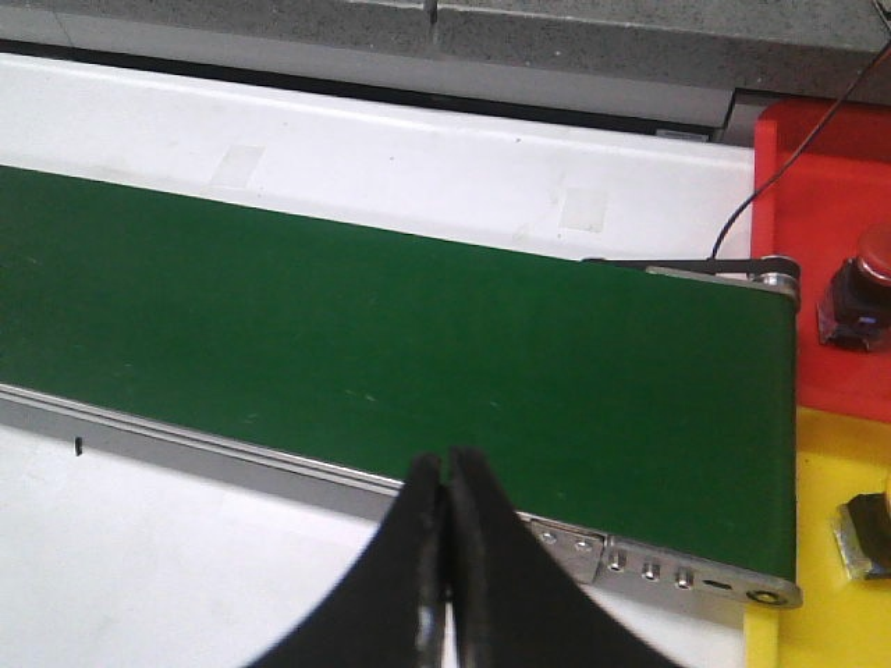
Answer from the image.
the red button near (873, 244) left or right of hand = right
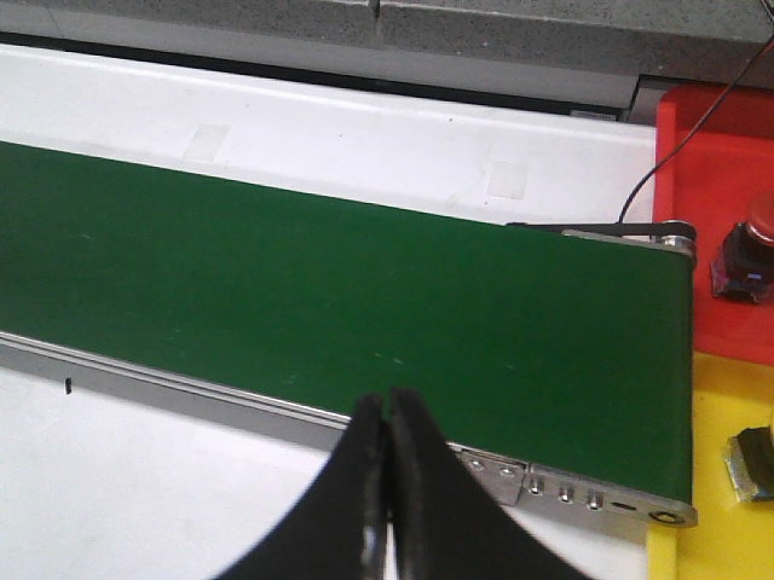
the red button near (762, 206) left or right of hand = right
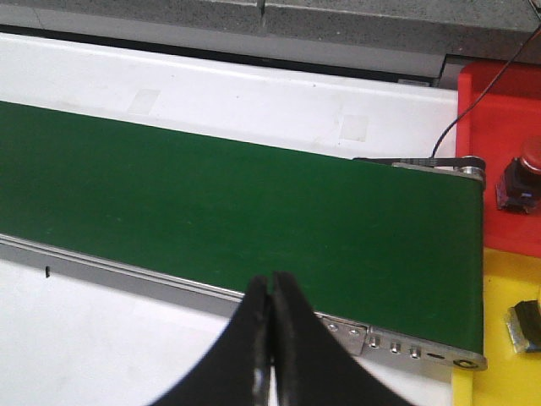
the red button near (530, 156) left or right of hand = right
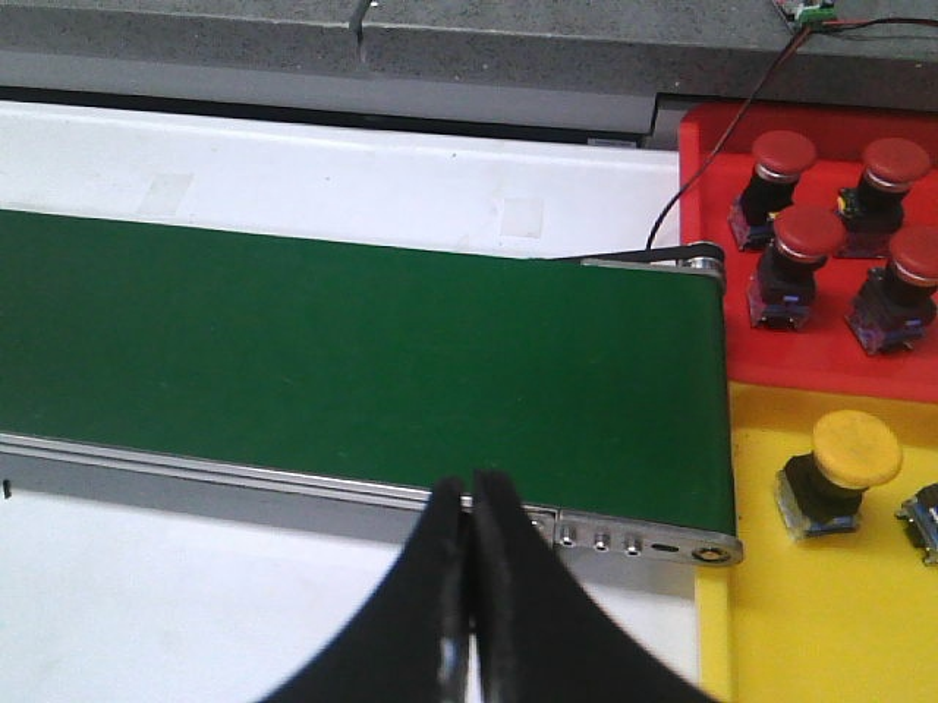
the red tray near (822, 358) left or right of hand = right
